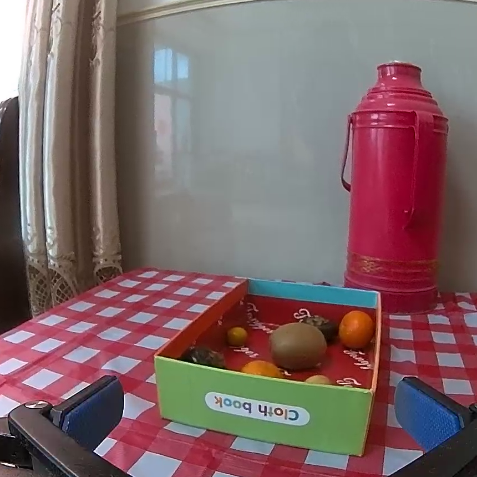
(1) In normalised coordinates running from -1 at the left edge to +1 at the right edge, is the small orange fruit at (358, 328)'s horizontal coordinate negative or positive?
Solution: positive
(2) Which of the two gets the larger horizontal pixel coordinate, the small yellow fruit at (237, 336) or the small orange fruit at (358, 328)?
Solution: the small orange fruit
